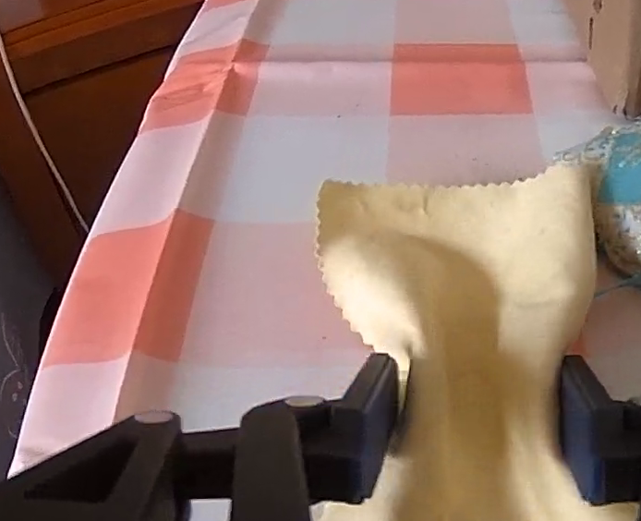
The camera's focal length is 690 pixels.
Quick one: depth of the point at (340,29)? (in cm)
The camera is 31.1cm from the point at (340,29).
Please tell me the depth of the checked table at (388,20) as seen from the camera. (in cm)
It's roughly 31.2cm from the lens.
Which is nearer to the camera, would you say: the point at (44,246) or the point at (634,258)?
I'd say the point at (634,258).
